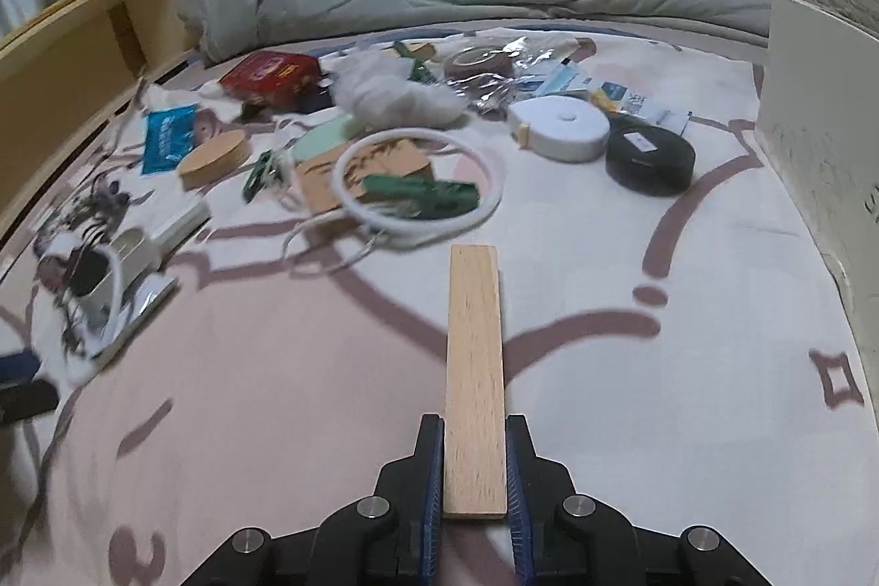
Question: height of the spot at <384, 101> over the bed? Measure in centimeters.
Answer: 3.6 cm

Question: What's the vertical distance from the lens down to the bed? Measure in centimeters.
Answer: 11.2 cm

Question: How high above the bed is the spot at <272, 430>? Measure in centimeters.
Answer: 0.0 cm

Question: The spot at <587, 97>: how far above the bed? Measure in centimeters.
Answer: 1.9 cm

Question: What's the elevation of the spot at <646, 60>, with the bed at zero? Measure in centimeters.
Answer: 2.6 cm

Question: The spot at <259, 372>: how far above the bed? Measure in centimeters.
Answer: 0.0 cm

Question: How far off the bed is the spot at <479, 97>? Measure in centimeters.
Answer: 1.7 cm

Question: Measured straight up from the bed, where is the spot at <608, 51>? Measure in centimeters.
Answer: 2.9 cm

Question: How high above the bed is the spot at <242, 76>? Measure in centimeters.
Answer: 5.0 cm

